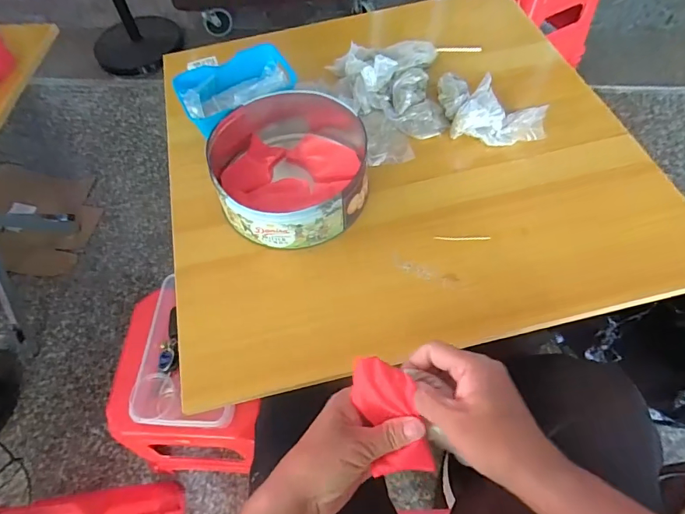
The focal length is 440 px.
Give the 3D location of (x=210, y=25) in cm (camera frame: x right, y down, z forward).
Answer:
(-47.4, -82.9, 153.6)

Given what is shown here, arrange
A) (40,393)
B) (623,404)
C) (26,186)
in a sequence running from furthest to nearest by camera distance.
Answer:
(26,186) → (40,393) → (623,404)

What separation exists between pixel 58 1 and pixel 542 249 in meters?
2.23

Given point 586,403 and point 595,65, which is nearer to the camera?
point 586,403

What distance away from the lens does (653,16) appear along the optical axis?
5.350 feet

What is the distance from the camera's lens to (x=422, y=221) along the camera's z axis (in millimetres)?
531

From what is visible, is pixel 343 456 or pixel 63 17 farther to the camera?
pixel 63 17

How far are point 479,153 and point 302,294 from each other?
312mm

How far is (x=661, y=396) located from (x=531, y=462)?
0.44 m

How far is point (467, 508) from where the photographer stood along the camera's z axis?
52.9 cm

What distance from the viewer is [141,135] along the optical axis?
1.36 meters

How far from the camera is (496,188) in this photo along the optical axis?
0.57 metres

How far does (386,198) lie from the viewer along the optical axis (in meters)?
0.55

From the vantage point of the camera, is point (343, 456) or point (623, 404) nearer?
point (343, 456)

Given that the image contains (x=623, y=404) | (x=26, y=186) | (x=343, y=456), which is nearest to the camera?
(x=343, y=456)

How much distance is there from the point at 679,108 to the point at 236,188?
1.42 m

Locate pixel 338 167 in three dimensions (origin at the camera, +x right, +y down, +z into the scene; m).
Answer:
(-0.007, -0.116, 0.565)

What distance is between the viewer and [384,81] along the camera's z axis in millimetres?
601

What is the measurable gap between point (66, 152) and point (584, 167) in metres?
1.43

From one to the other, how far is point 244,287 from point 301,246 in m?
0.09

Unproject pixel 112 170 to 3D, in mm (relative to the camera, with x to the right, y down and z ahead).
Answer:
(-703, -265, 1291)

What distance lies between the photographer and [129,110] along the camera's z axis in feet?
4.68

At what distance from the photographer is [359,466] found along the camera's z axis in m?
0.32
